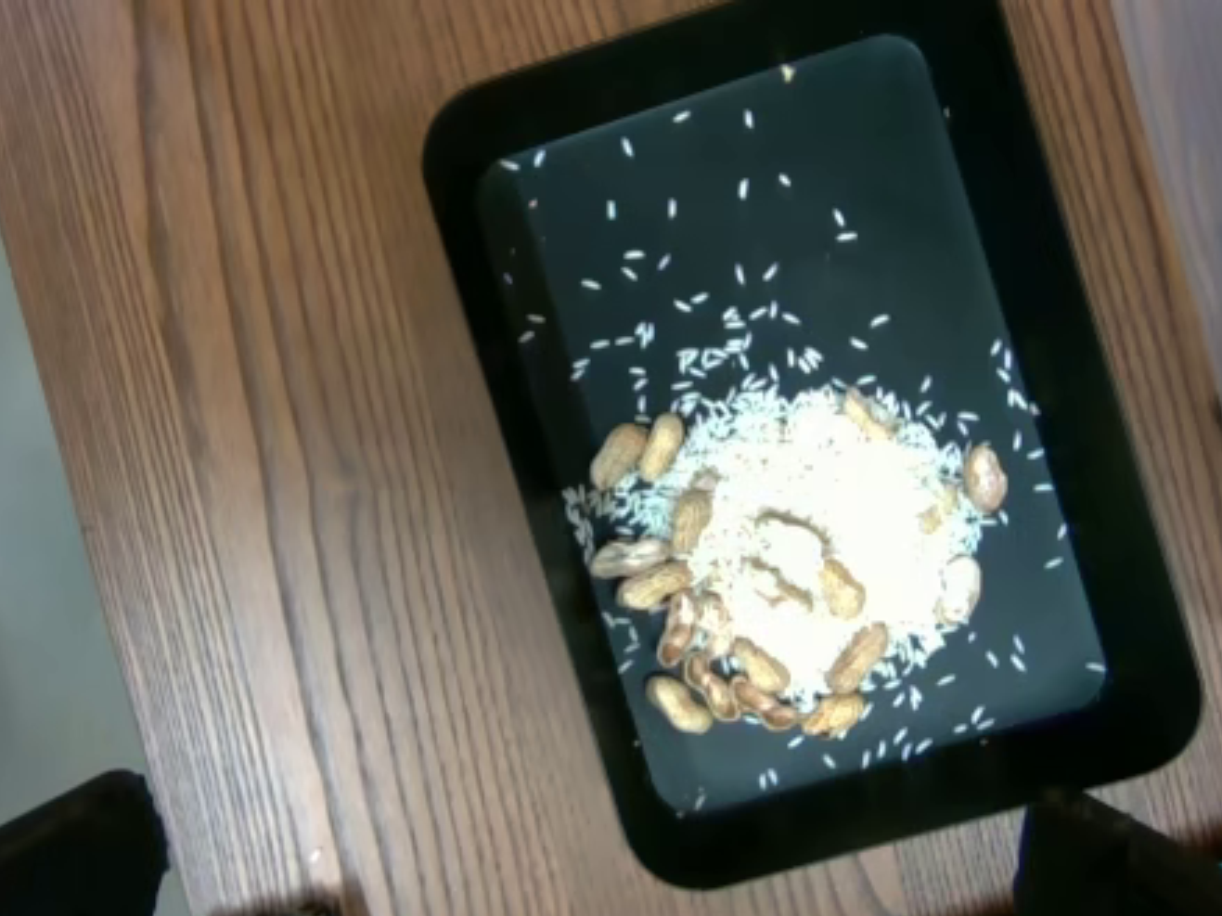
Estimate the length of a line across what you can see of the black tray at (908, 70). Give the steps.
Physical size ≈ 19.2 cm
Edge pixels: (529, 511), (1096, 339)
Apparent size = sqrt((1096 - 529)^2 + (511 - 339)^2) = 593 px
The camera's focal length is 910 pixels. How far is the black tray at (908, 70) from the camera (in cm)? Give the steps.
Distance from the camera = focal length * physical size / apparent size = 910 * 19.2 / 593 = 29.5 cm
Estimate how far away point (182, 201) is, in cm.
33.6
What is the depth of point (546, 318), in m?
0.326
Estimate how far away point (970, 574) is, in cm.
31.6
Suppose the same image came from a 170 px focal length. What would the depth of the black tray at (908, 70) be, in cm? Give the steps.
Distance from the camera = focal length * physical size / apparent size = 170 * 19.2 / 593 = 5.5 cm
